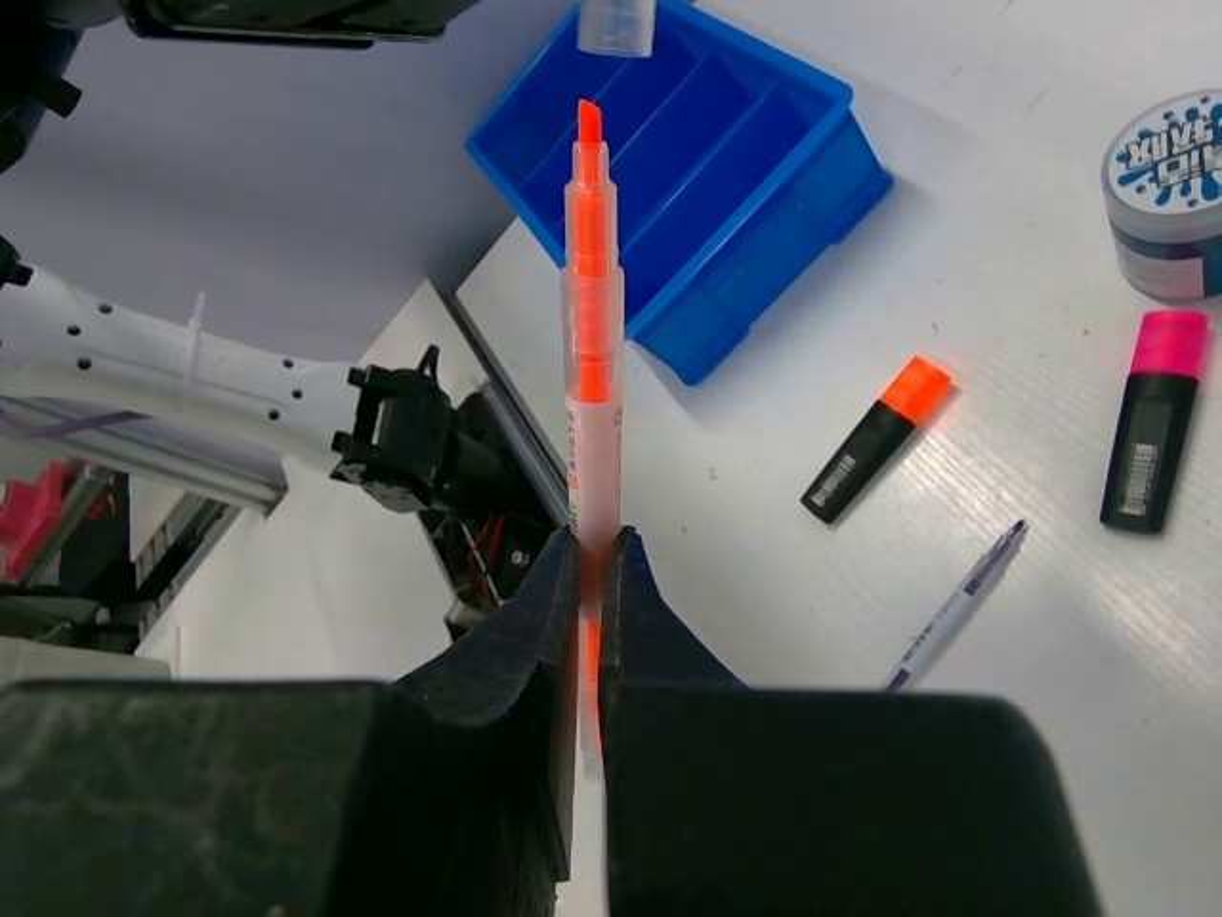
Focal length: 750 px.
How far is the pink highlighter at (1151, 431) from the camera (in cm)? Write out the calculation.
Physical size ~ 10.6 cm
Edges: (1129, 529), (1180, 309)
Apparent size = sqrt((1180 - 1129)**2 + (529 - 309)**2) = 226 px
Depth = focal length * physical size / apparent size = 750 * 10.6 / 226 = 35.2 cm
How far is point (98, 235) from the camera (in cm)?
63.5
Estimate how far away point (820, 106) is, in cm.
45.8
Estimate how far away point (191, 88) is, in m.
0.60
